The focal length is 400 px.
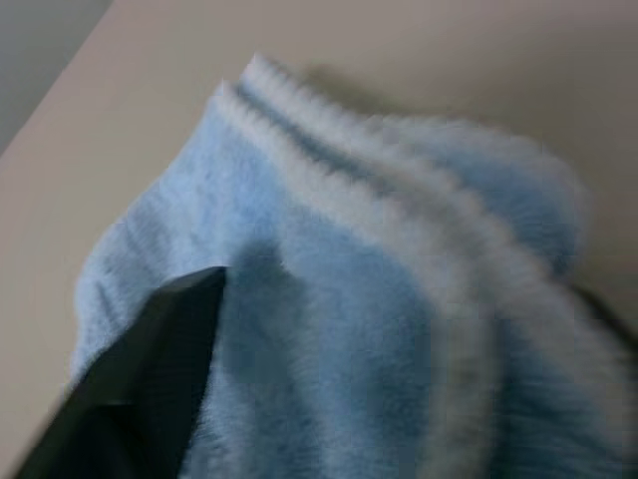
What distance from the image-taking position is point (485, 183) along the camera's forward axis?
0.077 metres

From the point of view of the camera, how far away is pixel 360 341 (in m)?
0.075

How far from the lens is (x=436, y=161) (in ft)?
0.265

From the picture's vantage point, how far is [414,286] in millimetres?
70

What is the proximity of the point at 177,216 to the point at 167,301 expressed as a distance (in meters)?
0.052

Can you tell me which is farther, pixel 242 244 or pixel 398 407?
pixel 242 244

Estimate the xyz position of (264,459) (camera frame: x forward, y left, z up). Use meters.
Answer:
(0.085, 0.011, -0.048)

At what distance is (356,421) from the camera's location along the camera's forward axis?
0.074m

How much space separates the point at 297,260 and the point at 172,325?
31 millimetres

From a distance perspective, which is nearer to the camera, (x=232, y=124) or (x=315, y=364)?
(x=315, y=364)

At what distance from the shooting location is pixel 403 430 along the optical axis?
0.069 metres

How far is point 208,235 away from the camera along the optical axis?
11.4cm

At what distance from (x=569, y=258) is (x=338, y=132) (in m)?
0.056

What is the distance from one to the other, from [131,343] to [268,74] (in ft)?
0.275

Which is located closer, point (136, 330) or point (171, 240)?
point (136, 330)

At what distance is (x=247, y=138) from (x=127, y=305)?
0.061 metres

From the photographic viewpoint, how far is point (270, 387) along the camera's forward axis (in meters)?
0.090

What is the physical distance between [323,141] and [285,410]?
0.207ft

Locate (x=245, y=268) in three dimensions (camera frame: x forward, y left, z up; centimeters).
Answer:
(10.1, 1.8, -0.8)

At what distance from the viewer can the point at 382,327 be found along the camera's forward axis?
73mm

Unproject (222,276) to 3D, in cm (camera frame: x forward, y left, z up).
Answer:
(8.5, 2.0, -0.8)
